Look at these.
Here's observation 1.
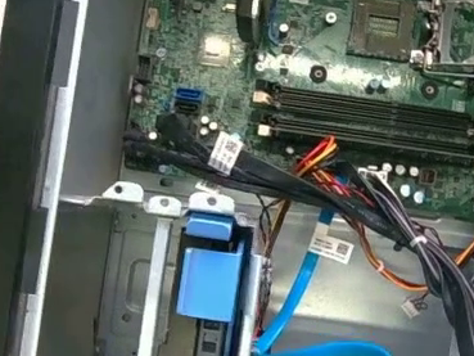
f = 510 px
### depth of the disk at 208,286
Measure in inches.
I'd estimate 7.7 in.

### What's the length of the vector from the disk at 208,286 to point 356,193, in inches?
Just about 4.7 in.

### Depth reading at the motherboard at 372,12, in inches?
Maybe 13.4 in.

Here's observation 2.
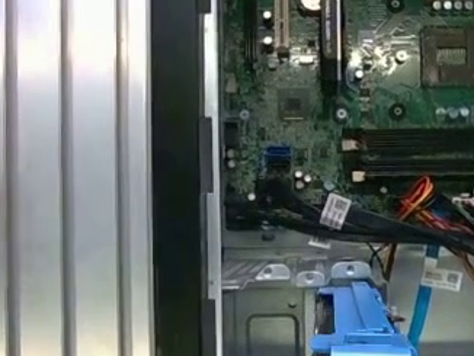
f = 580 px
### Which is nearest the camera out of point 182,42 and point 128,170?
The closer one is point 182,42.

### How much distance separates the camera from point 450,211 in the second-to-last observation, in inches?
Depth: 13.1 in.

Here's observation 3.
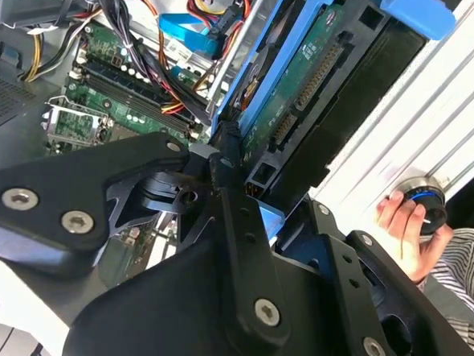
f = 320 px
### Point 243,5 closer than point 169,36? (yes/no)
yes

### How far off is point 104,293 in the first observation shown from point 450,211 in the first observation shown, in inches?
Around 9.5 in.

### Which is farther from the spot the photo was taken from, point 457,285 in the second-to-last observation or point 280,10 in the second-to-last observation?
That would be point 280,10 in the second-to-last observation.

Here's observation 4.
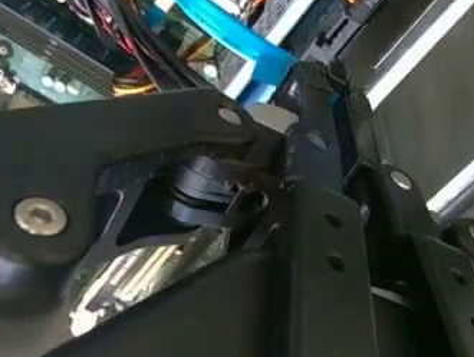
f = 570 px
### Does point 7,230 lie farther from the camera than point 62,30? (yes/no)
no

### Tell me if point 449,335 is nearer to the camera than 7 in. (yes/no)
yes

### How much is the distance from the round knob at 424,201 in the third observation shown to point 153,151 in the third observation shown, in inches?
approx 17.0 in

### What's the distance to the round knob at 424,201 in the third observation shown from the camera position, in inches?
Roughly 16.9 in from the viewpoint.

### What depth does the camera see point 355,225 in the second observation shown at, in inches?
Estimated at 12.5 in.

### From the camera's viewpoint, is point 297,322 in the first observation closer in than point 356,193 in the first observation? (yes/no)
no

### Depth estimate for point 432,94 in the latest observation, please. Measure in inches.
About 11.2 in.

